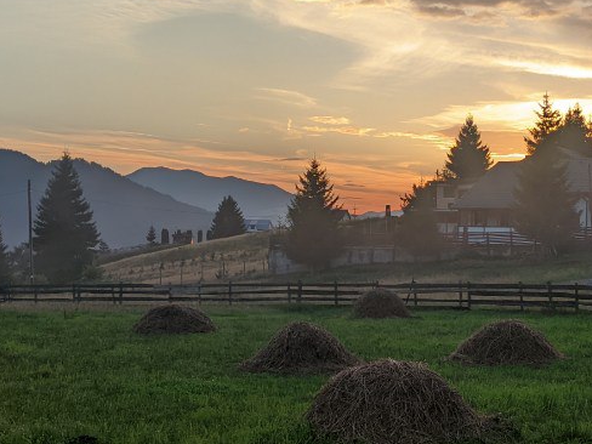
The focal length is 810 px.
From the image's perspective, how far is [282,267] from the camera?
211 feet

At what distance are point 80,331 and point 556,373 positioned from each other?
14074 millimetres

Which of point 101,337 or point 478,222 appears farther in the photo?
point 478,222

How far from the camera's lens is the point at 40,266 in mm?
80800

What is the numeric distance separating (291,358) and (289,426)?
513 cm

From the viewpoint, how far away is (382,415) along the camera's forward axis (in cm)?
1026

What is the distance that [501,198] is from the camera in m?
71.2

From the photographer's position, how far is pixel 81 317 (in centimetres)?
2895

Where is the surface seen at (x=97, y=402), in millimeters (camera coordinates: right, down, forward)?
(-3115, 2866, 13282)

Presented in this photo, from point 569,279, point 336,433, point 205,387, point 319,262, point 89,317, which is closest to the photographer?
point 336,433

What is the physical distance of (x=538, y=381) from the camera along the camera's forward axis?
47.7 feet

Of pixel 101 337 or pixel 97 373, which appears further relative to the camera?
pixel 101 337

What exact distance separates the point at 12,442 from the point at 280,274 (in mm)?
50419

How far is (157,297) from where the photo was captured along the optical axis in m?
39.5

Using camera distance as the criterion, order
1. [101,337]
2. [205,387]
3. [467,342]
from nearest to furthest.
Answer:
[205,387] → [467,342] → [101,337]

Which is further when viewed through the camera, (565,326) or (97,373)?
(565,326)

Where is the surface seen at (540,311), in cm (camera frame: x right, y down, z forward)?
(886, 323, 2873)

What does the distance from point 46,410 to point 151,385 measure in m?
2.35

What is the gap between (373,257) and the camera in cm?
6412

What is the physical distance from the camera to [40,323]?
26.6 metres

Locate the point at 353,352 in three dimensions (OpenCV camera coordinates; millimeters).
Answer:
(1320, 2911, 18103)

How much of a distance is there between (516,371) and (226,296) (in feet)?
82.1

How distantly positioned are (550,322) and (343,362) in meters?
11.6
